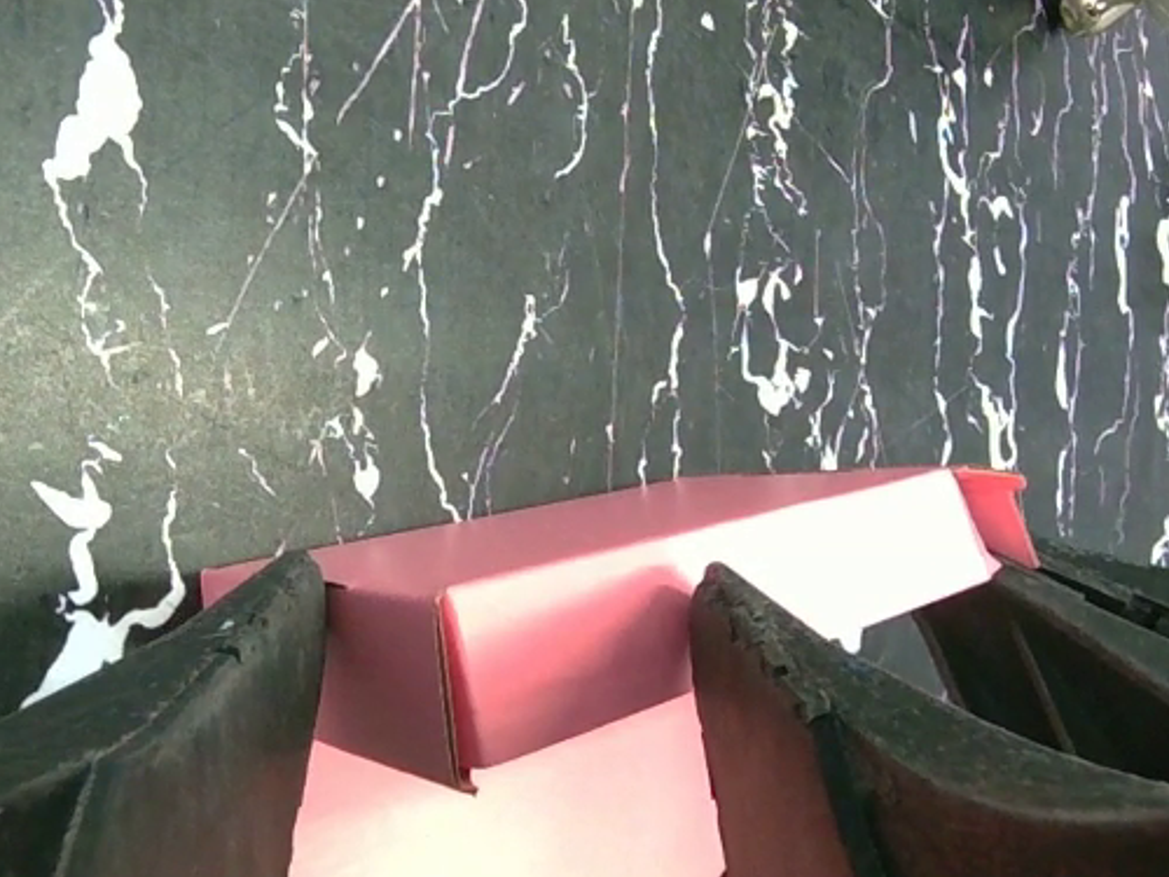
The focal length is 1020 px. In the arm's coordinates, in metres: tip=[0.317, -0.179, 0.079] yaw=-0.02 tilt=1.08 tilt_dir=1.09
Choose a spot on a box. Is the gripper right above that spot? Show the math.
Box: at (669, 609)
Spot straight below the gripper: (503, 574)
Gap right in the image ≈ 0.017 m
Gap up in the image ≈ -0.005 m
Image right, in the arm's axes = (cos(yaw), sin(yaw)) = (cos(-0.02), sin(-0.02)) = (1.000, -0.020)
Image up, in the arm's axes = (-sin(yaw), cos(yaw)) = (0.020, 1.000)
Move = gap right × image right + gap up × image up = 0.017 × (1.000, -0.020) + (-0.005) × (0.020, 1.000) = (0.017, -0.005) m
Target = tip + move = (0.317, -0.179) + (0.017, -0.005) = (0.334, -0.184) m
Length of the move = √(0.017² + (-0.005)²) = 0.018 m
Lined up (within 0.02 m)? 0.018 < 0.02, so yes
